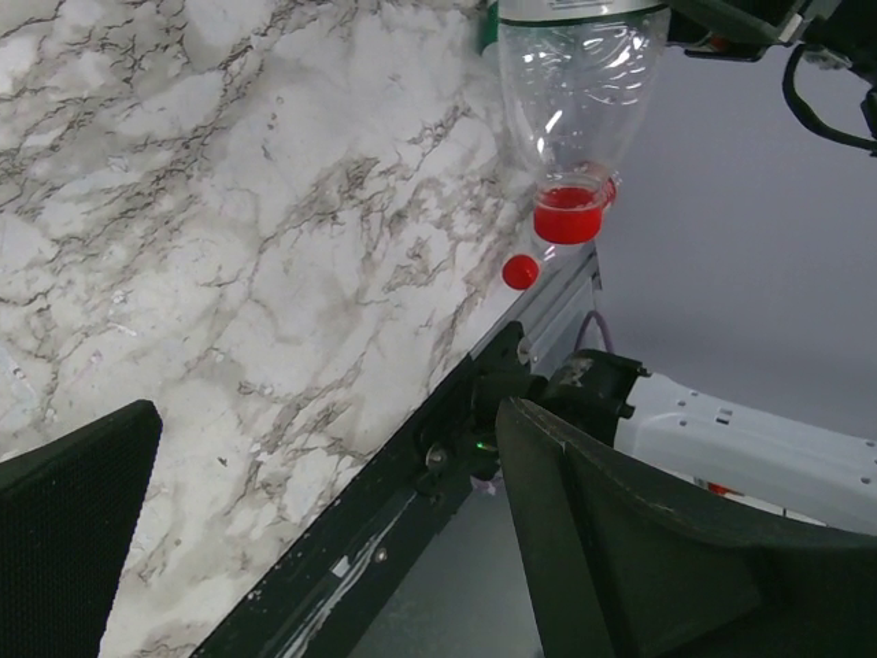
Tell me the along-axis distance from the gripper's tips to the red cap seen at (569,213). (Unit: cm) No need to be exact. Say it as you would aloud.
Fourteen centimetres

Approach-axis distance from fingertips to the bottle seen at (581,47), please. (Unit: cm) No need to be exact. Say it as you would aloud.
Fifteen centimetres

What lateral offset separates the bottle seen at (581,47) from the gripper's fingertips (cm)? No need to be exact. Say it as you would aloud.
Ten centimetres to the right

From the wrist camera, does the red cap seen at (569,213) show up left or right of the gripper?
Right

